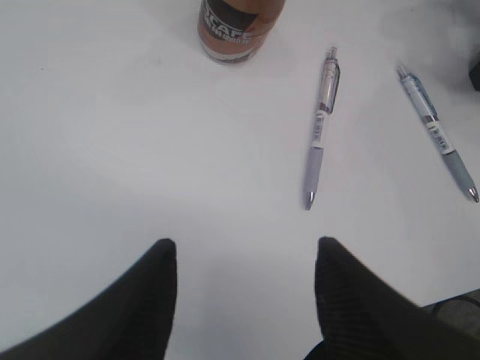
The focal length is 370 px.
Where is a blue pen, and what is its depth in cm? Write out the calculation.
Position in the image: (439, 135)
Edges: (402, 66), (475, 201)
Size in pixels = √((475 − 402)² + (201 − 66)²) = 153 px
Actual size ≈ 14.0 cm
Depth = focal length × actual size / size in pixels = 370 × 14.0 / 153 = 33.9 cm
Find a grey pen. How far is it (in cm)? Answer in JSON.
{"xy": [320, 127], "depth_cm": 31.2}
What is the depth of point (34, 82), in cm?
27.3
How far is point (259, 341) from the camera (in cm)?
29.2
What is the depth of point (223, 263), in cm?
29.1
